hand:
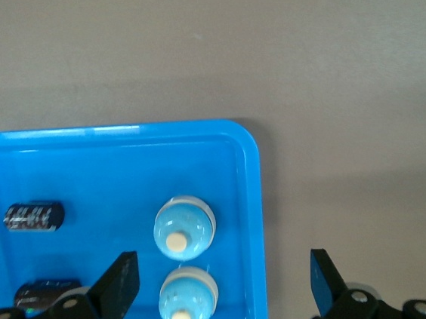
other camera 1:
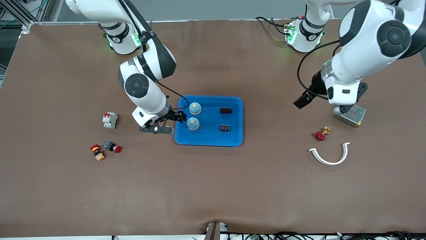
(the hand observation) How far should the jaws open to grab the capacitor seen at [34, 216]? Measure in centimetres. 3.1 cm
